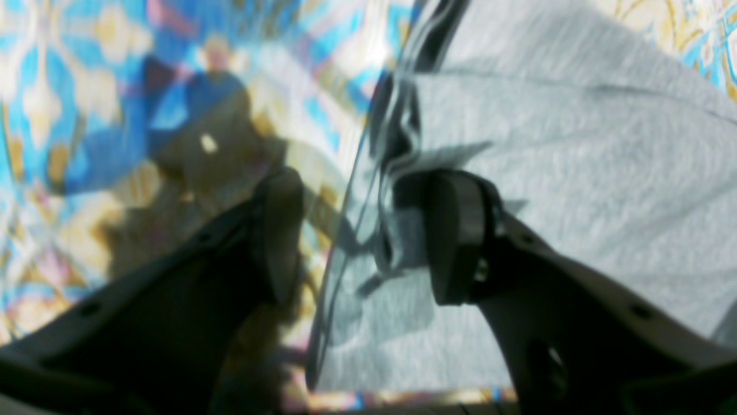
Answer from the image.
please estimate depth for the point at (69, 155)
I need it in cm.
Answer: Around 9.1 centimeters.
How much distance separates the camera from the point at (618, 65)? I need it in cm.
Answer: Roughly 11.5 centimeters.
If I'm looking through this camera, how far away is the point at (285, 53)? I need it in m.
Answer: Maybe 0.090 meters.
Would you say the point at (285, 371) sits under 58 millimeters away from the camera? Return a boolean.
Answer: false
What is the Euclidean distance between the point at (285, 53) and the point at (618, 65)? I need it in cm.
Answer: They're about 11.9 centimeters apart.
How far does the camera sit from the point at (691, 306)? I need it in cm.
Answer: Roughly 17.3 centimeters from the viewpoint.
